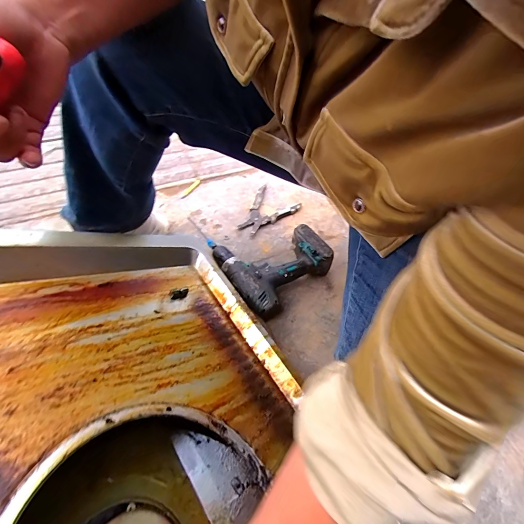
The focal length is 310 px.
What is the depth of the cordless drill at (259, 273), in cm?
67.5
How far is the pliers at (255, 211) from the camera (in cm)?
77.7
